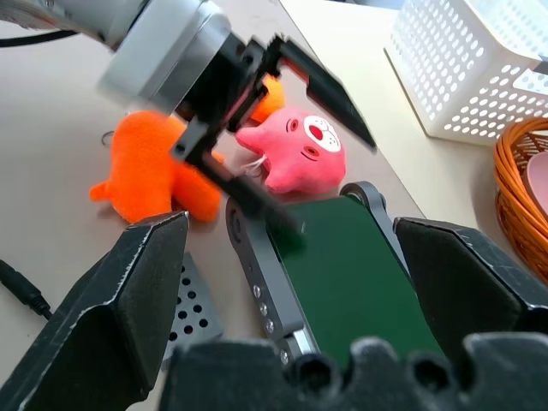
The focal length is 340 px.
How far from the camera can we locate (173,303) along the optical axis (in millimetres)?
86

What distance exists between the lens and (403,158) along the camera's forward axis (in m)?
0.402

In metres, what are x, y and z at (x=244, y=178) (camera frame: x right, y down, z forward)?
(-0.014, -0.015, 0.201)

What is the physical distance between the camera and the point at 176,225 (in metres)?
0.090

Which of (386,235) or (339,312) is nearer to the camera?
(339,312)

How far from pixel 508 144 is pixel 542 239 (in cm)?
13.3

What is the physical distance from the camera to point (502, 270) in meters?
0.064

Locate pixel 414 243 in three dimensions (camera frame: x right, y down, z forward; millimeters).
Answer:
(40, 11, 92)

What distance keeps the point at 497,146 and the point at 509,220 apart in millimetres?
91

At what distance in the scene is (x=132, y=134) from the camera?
10.10 inches

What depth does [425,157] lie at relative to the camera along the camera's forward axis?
1.358 ft

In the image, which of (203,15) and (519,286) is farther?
(203,15)

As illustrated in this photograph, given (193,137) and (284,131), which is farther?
(284,131)

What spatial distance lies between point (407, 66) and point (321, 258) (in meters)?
0.385

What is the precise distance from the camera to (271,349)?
5.2cm

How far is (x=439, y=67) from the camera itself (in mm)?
403

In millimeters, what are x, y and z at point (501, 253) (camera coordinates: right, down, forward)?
(47, 10, 68)

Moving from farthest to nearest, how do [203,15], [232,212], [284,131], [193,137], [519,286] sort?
[284,131] > [232,212] > [193,137] > [203,15] > [519,286]

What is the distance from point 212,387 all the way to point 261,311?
0.541ft

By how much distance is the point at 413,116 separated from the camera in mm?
465

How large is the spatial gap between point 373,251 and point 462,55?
0.898 feet

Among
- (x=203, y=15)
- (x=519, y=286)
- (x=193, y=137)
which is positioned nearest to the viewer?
(x=519, y=286)

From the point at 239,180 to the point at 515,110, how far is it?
39.8 centimetres
